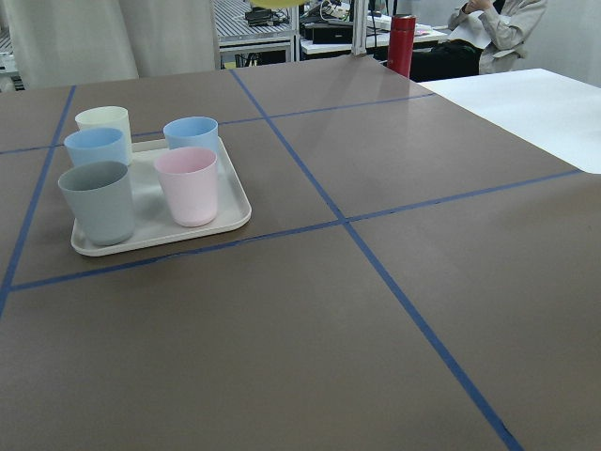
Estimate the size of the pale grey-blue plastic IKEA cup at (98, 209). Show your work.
Physical size ≈ 9.9 cm
Edges: (90, 164), (105, 244)
Size in pixels = sqrt((105 - 90)^2 + (244 - 164)^2) = 81 px
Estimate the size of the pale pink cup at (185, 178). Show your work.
Physical size ≈ 10.1 cm
Edges: (185, 147), (187, 225)
Size in pixels = sqrt((187 - 185)^2 + (225 - 147)^2) = 78 px
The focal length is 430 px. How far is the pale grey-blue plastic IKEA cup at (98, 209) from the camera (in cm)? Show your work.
Depth = focal length * physical size / size in pixels = 430 * 9.9 / 81 = 52.6 cm
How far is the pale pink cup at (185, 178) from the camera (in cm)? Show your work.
Depth = focal length * physical size / size in pixels = 430 * 10.1 / 78 = 55.7 cm
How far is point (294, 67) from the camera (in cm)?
119.5
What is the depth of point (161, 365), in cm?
38.5
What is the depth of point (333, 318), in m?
0.427
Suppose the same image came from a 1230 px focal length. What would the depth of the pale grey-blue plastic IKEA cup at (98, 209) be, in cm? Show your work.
Depth = focal length * physical size / size in pixels = 1230 * 9.9 / 81 = 150.3 cm
